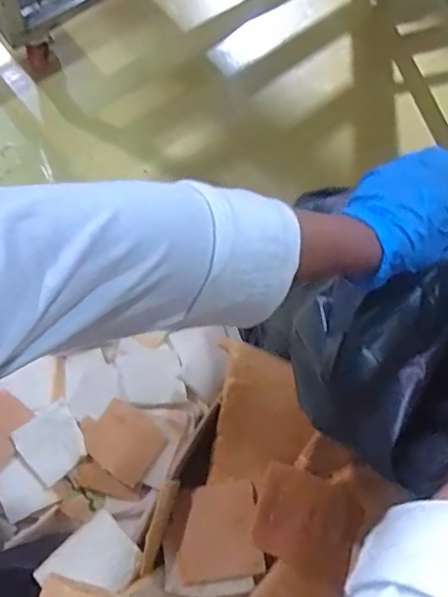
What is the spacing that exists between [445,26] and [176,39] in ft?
1.866

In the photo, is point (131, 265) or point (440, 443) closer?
point (131, 265)

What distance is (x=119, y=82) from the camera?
1.157 meters

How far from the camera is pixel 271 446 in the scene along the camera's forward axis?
0.692m

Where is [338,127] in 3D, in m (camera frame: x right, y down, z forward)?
(0.231, -0.348, 1.230)

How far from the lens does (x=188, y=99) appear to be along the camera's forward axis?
1188mm

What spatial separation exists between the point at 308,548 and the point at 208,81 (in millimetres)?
894

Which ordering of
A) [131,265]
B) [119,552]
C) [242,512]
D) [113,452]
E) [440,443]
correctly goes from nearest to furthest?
[131,265] < [440,443] < [119,552] < [242,512] < [113,452]

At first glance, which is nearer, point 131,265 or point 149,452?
point 131,265

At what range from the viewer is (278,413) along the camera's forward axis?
27.03 inches

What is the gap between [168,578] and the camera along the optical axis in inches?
24.46

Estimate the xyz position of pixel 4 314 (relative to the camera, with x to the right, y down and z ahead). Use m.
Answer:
(-0.095, 0.007, 0.244)

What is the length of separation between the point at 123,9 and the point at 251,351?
2.810ft

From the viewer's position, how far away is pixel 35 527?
2.527 ft

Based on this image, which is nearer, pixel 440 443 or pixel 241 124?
pixel 440 443

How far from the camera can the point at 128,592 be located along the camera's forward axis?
0.592 metres

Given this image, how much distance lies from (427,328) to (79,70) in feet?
3.139

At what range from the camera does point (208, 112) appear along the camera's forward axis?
1206 millimetres

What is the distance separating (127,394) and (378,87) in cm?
83.1

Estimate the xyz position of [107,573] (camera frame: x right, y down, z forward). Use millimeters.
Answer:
(-122, 287, 588)

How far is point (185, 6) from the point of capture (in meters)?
1.326

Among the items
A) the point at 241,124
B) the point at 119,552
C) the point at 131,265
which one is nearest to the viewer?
the point at 131,265

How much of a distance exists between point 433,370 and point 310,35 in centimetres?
103.1
